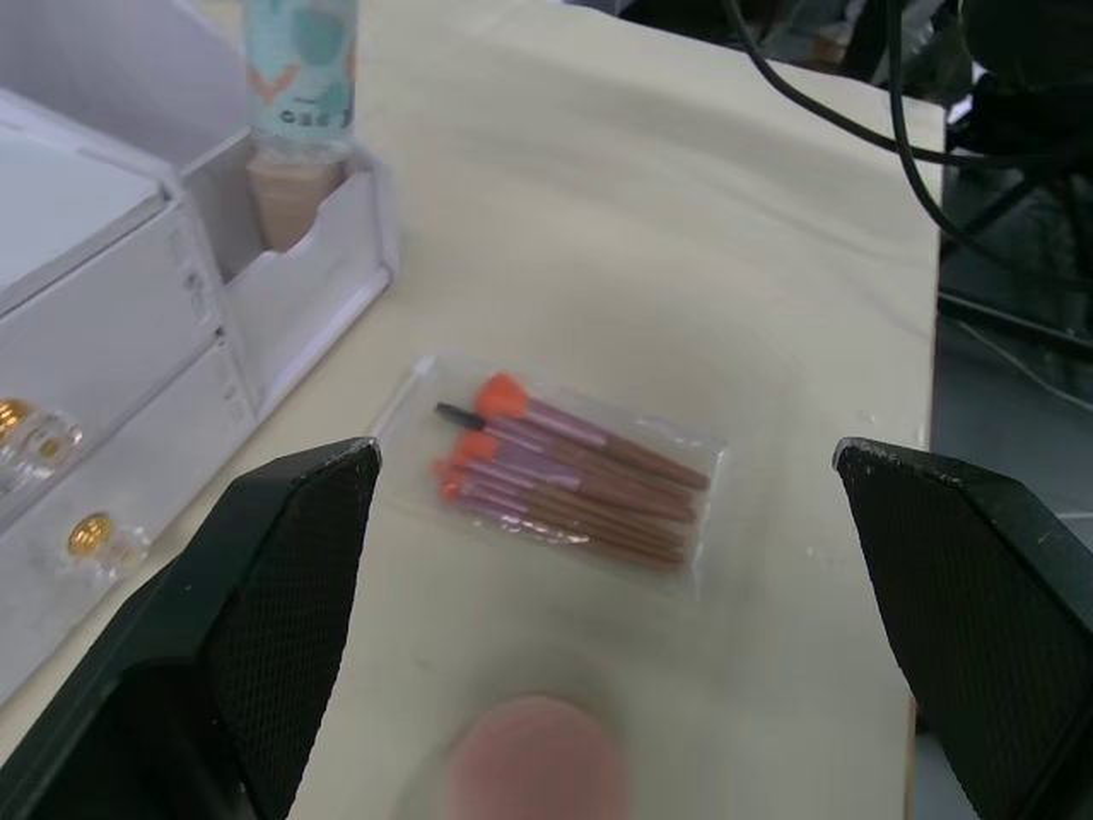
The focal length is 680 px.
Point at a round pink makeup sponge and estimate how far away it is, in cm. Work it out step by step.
Location: (537, 759)
Edge pixels: (453, 758), (620, 758)
Apparent size = 620 - 453 = 167 px
True size ≈ 5.0 cm
Distance = focal length × true size / apparent size = 680 × 5.0 / 167 = 20.4 cm
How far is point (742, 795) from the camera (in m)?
0.211
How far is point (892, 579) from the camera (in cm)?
8.7
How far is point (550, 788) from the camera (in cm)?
19.6
